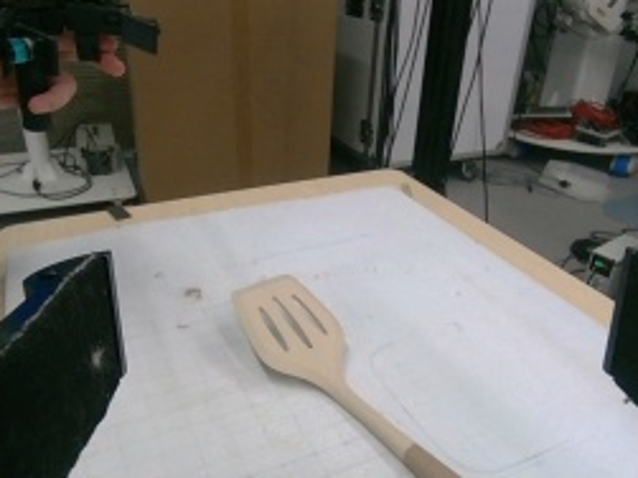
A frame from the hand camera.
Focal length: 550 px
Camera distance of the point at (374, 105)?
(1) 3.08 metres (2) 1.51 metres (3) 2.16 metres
3
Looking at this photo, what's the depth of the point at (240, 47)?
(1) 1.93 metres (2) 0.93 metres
1
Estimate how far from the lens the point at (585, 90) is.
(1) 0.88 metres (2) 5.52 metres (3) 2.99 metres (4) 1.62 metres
3
